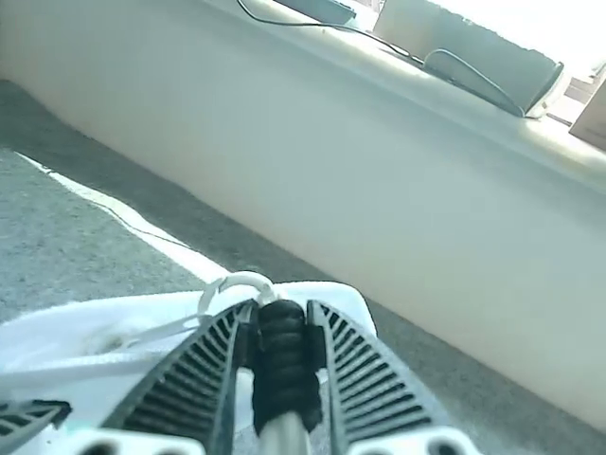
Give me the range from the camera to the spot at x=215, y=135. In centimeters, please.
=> 52.8cm
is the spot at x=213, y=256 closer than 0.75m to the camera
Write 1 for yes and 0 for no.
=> 1
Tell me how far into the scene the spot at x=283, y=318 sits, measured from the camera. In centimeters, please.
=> 12.2cm
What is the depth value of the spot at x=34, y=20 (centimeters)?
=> 55.1cm
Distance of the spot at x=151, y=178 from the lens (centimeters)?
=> 57.7cm
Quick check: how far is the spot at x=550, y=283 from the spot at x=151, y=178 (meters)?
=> 0.504m
